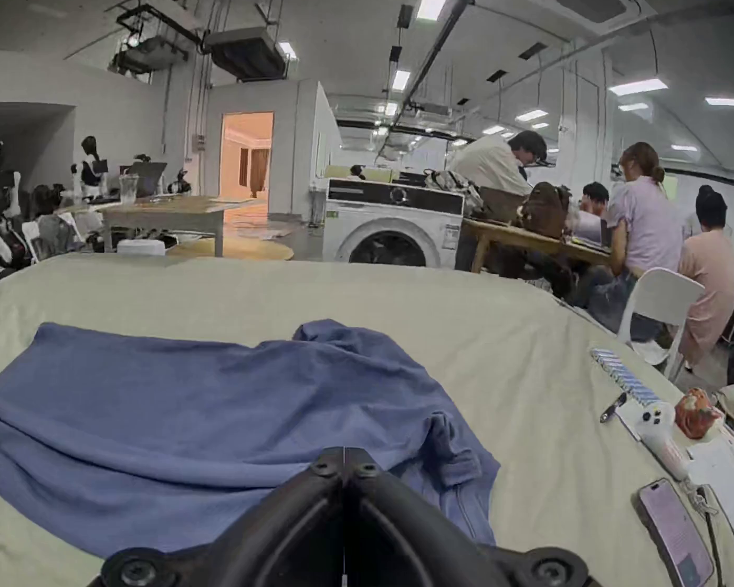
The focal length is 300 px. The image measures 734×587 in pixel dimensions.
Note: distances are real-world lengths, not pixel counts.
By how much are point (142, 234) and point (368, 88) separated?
22.793 feet

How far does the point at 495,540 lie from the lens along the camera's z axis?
170 millimetres

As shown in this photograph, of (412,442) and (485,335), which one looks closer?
(412,442)

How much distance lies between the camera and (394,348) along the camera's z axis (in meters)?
0.39

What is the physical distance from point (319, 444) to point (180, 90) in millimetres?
6731

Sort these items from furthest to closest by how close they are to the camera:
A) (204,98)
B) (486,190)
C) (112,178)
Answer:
(204,98) > (112,178) > (486,190)

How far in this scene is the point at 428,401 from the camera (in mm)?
317

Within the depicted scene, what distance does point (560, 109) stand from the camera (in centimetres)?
511.3

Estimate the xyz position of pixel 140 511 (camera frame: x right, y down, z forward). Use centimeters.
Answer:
(-16.8, 16.1, 13.8)

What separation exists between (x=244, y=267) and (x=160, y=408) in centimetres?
62.1

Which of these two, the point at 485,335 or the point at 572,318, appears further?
the point at 572,318

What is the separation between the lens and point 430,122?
7332 millimetres

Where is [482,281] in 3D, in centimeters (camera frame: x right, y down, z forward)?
(38.9, -4.5, 96.3)

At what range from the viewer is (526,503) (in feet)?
0.67

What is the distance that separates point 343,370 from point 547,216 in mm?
1323

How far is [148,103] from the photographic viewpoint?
3888 mm

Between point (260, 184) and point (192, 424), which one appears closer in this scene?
point (192, 424)

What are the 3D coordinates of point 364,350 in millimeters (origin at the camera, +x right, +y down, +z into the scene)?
(-3, 71, 365)

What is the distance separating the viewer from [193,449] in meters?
0.21

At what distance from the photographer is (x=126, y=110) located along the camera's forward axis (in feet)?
11.34

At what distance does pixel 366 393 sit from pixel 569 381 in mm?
351

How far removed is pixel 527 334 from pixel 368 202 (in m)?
0.85

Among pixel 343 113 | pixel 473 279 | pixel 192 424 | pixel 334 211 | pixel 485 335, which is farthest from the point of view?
pixel 343 113
